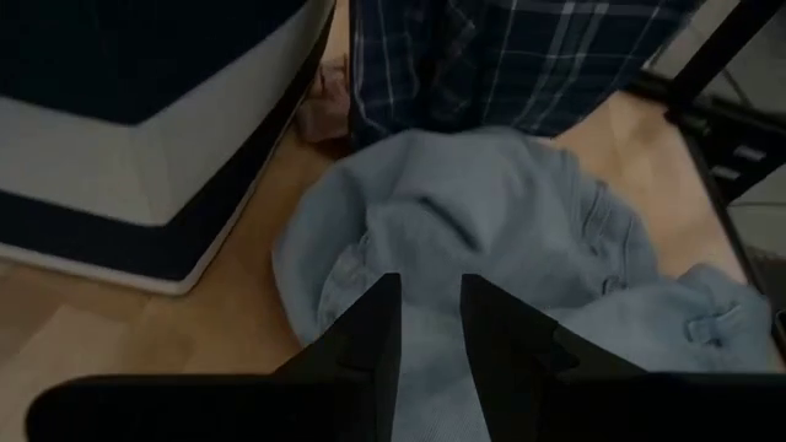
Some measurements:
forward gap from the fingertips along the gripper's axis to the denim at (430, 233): 3.2 inches
